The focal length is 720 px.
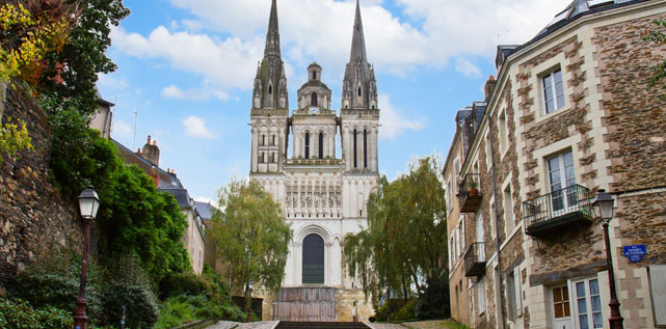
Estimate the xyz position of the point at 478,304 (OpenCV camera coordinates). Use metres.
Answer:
(5.02, 4.84, 25.08)

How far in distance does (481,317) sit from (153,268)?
11.3 metres

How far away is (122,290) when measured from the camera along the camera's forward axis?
57.9 feet

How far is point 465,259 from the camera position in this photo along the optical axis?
24915mm

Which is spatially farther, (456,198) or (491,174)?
(456,198)

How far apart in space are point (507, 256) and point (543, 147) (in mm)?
4228

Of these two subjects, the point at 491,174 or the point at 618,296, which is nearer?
the point at 618,296

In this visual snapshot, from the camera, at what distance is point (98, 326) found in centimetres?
1616

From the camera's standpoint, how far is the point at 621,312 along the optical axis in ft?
47.8

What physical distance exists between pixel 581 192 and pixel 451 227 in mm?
16691

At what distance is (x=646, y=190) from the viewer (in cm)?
1514

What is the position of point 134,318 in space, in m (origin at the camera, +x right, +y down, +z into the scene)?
(-4.86, 3.76, 17.58)

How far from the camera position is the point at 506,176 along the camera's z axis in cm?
2018

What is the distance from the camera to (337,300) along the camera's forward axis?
2708 inches

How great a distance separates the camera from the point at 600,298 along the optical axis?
49.6ft

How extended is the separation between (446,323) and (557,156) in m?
14.2

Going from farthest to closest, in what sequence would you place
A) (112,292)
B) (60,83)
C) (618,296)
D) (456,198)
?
(456,198) → (60,83) → (112,292) → (618,296)

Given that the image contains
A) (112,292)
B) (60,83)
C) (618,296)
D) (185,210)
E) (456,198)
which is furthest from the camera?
(185,210)

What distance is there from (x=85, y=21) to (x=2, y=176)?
33.4ft

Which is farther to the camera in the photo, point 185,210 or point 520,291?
point 185,210

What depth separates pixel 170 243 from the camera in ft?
93.8

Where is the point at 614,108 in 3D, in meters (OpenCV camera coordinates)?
(6.14, -1.22, 15.90)

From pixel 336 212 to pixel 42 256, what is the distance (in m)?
59.7
